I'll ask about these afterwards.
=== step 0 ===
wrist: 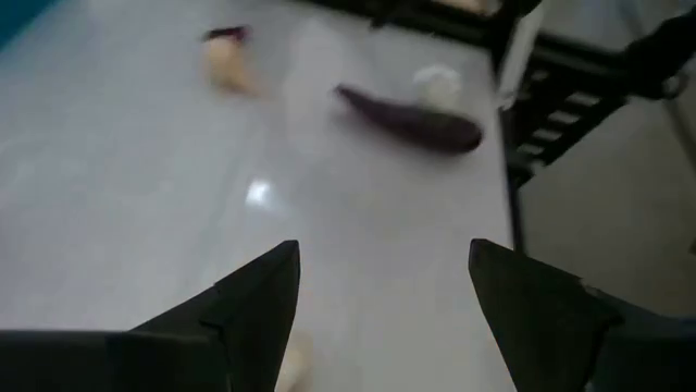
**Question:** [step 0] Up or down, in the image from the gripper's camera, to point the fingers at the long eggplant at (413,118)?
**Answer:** Go up.

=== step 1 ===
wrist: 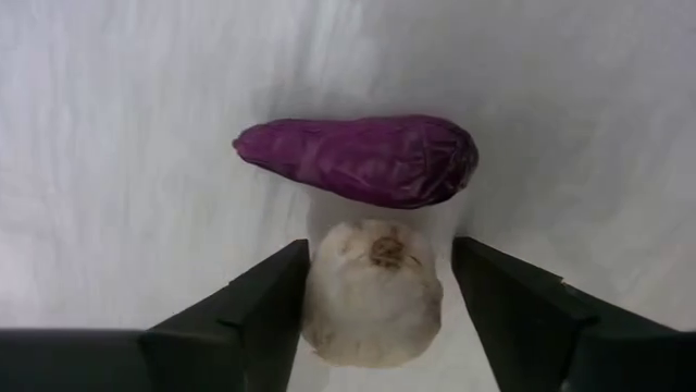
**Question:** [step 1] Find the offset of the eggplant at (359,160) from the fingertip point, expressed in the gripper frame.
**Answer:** Approximately 0.8 centimeters to the left, 3.7 centimeters up and 2.0 centimeters back.

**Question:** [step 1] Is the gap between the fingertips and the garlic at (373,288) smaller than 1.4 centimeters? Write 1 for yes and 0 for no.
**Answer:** 0

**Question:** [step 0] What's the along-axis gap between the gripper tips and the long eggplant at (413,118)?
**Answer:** The long eggplant at (413,118): 27.6 centimeters.

